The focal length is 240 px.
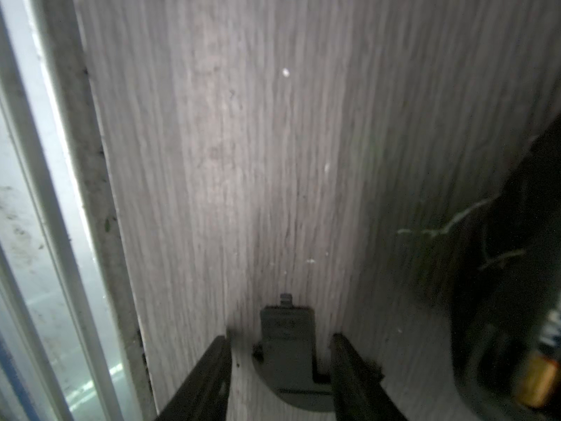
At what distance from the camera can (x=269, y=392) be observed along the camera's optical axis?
0.347ft

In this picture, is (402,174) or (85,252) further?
(85,252)

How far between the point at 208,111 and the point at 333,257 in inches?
2.29

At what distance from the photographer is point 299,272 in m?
0.083

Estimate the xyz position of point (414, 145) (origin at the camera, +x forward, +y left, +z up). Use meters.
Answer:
(0.065, -0.038, 0.017)

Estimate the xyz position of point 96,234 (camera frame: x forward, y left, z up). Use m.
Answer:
(0.087, 0.067, -0.008)

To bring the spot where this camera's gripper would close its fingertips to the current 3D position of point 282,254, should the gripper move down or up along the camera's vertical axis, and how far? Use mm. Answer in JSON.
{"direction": "up", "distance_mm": 37}

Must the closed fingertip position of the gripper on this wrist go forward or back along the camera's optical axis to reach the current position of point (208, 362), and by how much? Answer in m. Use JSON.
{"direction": "back", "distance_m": 0.020}

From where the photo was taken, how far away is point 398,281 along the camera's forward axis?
80 mm

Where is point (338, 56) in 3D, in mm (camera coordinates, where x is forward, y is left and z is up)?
(60, -15, 37)

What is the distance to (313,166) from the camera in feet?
0.231

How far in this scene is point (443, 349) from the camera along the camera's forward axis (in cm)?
8.8

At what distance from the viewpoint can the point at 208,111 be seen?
0.225ft

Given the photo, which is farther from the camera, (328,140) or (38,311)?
(38,311)

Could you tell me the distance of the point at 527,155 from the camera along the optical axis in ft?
0.206

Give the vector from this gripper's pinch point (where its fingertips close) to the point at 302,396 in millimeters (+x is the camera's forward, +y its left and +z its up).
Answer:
(5, -7, -23)

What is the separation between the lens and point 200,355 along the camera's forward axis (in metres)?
0.103

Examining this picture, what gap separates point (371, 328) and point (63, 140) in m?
0.120

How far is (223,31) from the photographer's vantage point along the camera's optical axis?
0.202 ft

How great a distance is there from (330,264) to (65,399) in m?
0.150

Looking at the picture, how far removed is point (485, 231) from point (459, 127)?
3.0cm

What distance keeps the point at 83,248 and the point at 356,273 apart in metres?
0.100

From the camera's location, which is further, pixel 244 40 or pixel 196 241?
pixel 196 241

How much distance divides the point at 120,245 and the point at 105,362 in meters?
0.062

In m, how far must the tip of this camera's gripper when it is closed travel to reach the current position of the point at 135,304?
0.063
